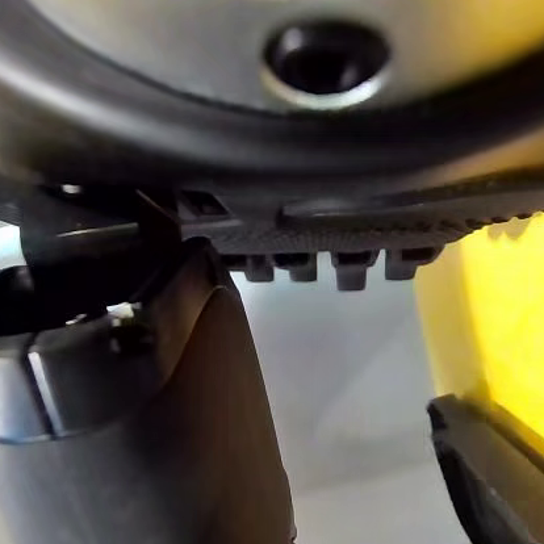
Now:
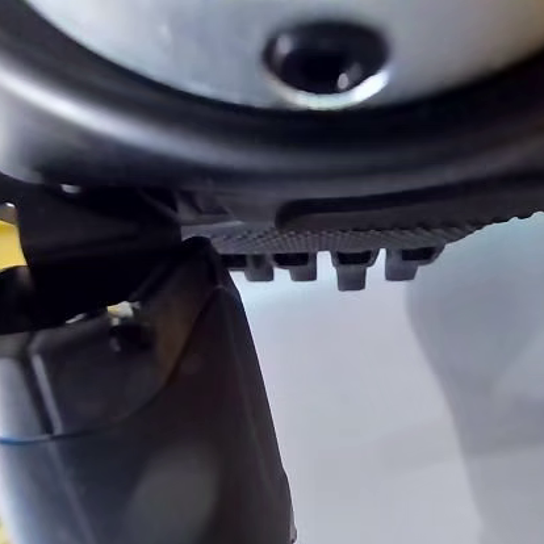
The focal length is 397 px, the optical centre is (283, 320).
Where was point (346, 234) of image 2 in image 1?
on the gripper
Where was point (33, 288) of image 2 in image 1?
on the gripper
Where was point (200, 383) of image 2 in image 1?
on the gripper
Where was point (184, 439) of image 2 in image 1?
on the gripper
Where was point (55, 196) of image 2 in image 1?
on the gripper
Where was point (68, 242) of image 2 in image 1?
on the gripper
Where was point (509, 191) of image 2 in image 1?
on the gripper
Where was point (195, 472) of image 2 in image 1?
moved
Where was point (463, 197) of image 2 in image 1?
on the gripper
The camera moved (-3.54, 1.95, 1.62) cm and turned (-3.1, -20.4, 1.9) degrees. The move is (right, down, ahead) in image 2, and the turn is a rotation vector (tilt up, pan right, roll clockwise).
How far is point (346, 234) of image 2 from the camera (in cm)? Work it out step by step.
Same point in image 1: it moves with the camera, so can't triangulate
Estimated depth ≈ 7.9 cm
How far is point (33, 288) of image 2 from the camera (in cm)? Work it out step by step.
Same point in image 1: it moves with the camera, so can't triangulate
Estimated depth ≈ 6.3 cm
